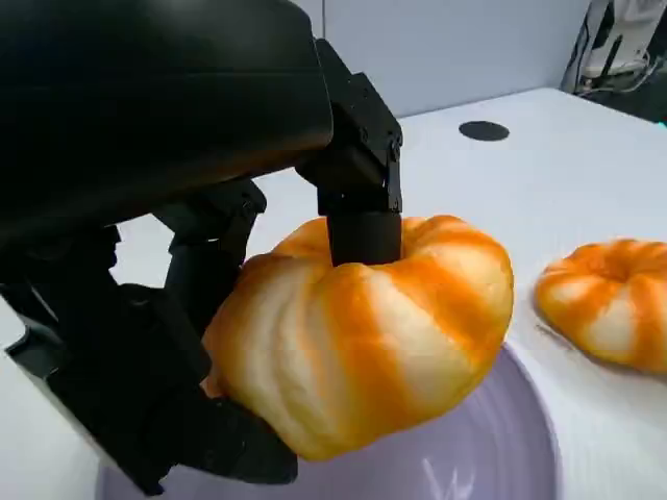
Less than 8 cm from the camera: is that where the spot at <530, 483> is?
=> no
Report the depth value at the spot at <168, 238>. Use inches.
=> The camera is 12.9 in from the spot at <168, 238>.
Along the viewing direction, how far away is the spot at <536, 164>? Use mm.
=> 391 mm or so.
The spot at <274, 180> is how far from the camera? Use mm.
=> 390 mm from the camera.
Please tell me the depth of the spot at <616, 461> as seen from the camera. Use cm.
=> Maybe 19.0 cm.
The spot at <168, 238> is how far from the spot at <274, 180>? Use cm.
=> 11.3 cm or so.
